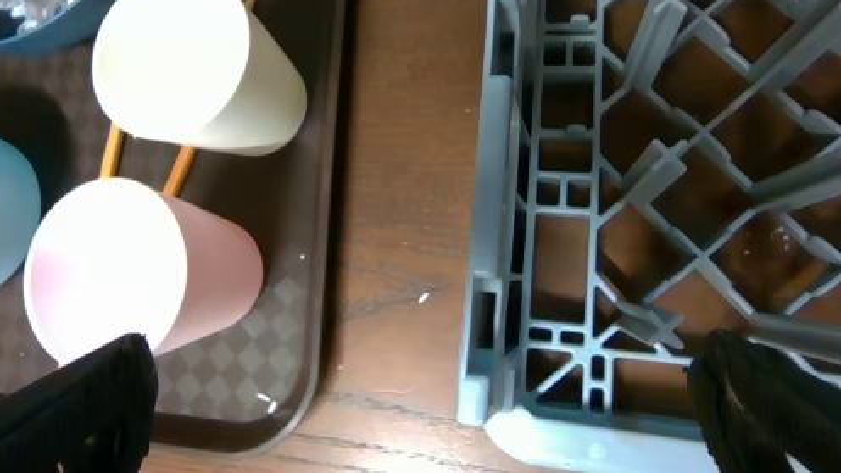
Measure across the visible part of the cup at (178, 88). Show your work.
True size ≈ 7.0 cm
Edge pixels: (125, 130), (260, 24)
Size in pixels = √((260 - 125)² + (130 - 24)²) = 172 px
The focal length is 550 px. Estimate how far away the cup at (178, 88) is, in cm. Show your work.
Distance from the camera = focal length × true size / size in pixels = 550 × 7.0 / 172 = 22.4 cm
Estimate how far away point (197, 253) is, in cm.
22.1
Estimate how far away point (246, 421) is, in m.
0.28
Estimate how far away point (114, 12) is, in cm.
23.6
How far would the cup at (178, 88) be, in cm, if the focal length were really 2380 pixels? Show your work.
Distance from the camera = focal length × true size / size in pixels = 2380 × 7.0 / 172 = 96.9 cm
